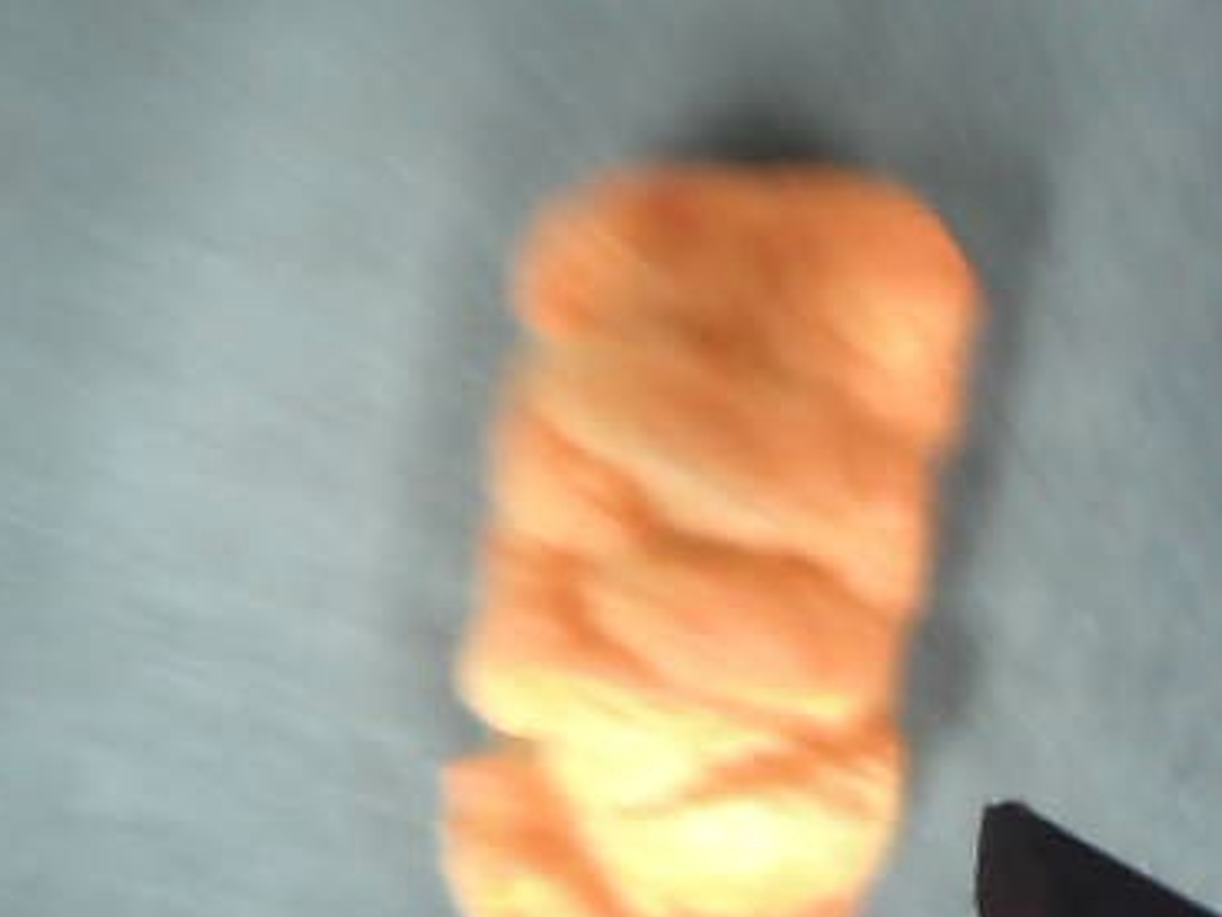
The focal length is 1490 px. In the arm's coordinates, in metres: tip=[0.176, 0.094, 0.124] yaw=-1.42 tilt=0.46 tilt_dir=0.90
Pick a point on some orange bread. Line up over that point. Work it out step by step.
Orange bread: pixel (712, 586)
Going straight down, the gripper lands at: (610, 713)
Offset right in the image ≈ 0.013 m
Offset up in the image ≈ 0.016 m
Image right, in the arm's axes = (cos(yaw), sin(yaw)) = (cos(-1.42), sin(-1.42)) = (0.150, -0.989)
Image up, in the arm's axes = (-sin(yaw), cos(yaw)) = (0.989, 0.150)
Move = offset right · image right + offset up · image up = 0.013 · (0.150, -0.989) + 0.016 · (0.989, 0.150) = (0.018, -0.010) m
Target = tip + move = (0.176, 0.094) + (0.018, -0.010) = (0.194, 0.084) m
Length of the move = √(0.018² + (-0.010)²) = 0.021 m
Lined up to begin with (within 0.02 m)? 0.021 ≥ 0.02, so no
